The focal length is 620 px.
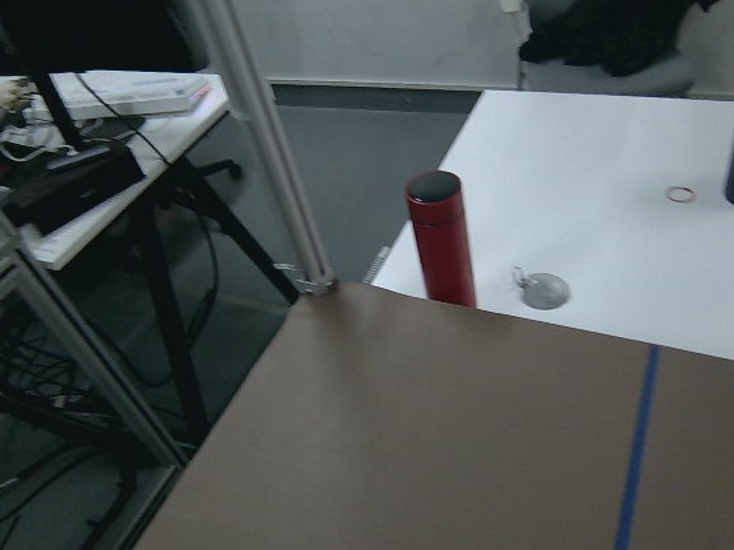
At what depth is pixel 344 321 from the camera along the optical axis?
833 millimetres

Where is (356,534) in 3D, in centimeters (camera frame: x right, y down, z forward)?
(-1.0, 25.0, 59.1)

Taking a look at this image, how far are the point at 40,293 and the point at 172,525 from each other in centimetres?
49.7

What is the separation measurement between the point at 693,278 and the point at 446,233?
0.343 m

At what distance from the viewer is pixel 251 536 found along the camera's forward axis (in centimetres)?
61.9

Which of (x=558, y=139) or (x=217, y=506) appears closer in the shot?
(x=217, y=506)

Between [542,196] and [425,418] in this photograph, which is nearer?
[425,418]

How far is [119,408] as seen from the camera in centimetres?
118.6

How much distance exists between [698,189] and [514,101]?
46.8 cm

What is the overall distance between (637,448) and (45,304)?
0.871m

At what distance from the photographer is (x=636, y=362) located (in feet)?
2.173

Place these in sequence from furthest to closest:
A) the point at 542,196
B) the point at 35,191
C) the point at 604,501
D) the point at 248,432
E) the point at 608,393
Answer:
the point at 35,191
the point at 542,196
the point at 248,432
the point at 608,393
the point at 604,501

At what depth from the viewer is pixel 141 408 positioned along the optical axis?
123.0 centimetres

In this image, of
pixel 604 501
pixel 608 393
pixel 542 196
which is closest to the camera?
pixel 604 501

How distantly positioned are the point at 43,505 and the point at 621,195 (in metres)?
1.578

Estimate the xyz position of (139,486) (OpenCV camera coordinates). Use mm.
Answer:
(-573, 534, 1571)

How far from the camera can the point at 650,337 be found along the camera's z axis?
2.400ft

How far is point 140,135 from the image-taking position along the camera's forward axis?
4.144 feet

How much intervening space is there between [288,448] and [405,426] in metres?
0.134

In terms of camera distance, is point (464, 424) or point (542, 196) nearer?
point (464, 424)

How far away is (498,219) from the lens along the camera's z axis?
96.5 centimetres

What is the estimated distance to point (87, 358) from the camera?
1.080 metres

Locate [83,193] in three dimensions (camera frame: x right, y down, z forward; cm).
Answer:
(-50.2, -14.4, 111.6)
